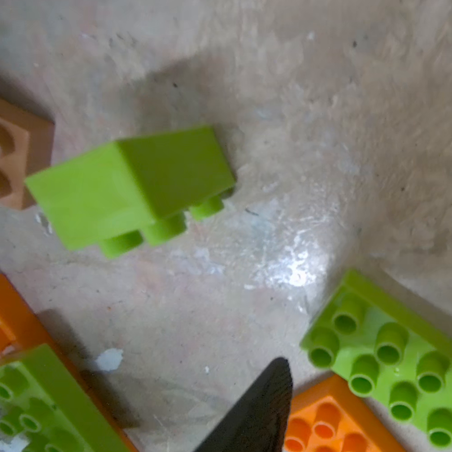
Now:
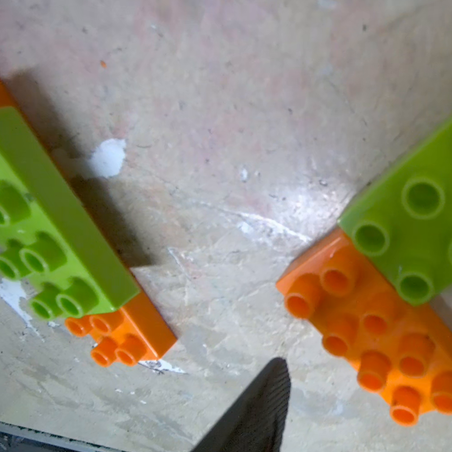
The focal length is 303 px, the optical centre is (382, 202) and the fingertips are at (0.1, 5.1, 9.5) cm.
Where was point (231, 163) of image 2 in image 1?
[197, 363]
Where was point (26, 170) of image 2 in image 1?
[53, 388]
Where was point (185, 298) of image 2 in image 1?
[167, 450]
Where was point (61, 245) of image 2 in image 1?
[74, 435]
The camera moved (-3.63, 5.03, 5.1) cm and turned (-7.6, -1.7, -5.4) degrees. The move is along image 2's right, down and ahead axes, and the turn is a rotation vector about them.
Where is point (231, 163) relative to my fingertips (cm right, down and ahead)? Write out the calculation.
Same point in image 1: (197, 363)
Lens distortion: small, but non-square pixels can throw off triangulation
Estimated depth ≈ 9.0 cm
Right of the camera = (x - centre x) · depth / focal length = (231 - 382) · 9.0 / 303 = -4.5 cm
Down from the camera = (y - centre y) · depth / focal length = (163 - 202) · 9.0 / 303 = -1.2 cm
Offset = (right, down, depth) - fingertips = (-4.5, -1.2, 9.0) - (0.1, 5.1, 9.5) = (-4.6, -6.3, -0.5) cm
Would the fingertips close on that exact spot? no
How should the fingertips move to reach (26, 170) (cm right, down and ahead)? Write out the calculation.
Same point in image 1: (53, 388)
Lens distortion: small, but non-square pixels can throw off triangulation
Estimated depth ≈ 8.7 cm
Right of the camera = (x - centre x) · depth / focal length = (26 - 382) · 8.7 / 303 = -10.2 cm
Down from the camera = (y - centre y) · depth / focal length = (170 - 202) · 8.7 / 303 = -0.9 cm
Offset = (right, down, depth) - fingertips = (-10.2, -0.9, 8.7) - (0.1, 5.1, 9.5) = (-10.3, -6.0, -0.8) cm
Would the fingertips close on that exact spot? no
